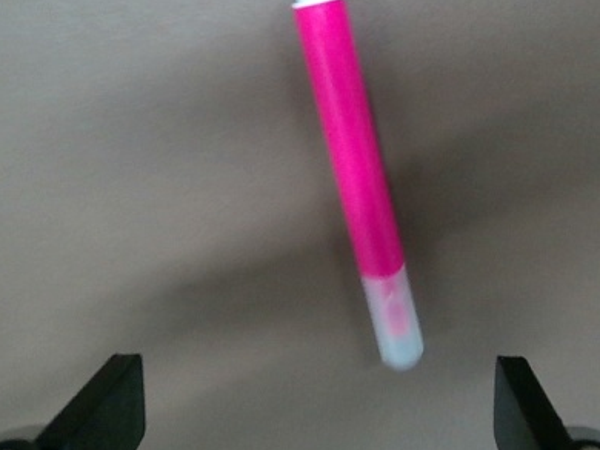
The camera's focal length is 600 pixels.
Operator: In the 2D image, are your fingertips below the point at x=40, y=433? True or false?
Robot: false
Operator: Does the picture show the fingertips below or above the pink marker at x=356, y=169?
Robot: below
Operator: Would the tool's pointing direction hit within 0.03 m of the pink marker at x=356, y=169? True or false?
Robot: false
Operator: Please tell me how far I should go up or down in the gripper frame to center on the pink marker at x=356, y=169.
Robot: 5.3 cm up
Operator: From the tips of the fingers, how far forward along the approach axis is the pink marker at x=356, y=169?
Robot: around 1.8 cm
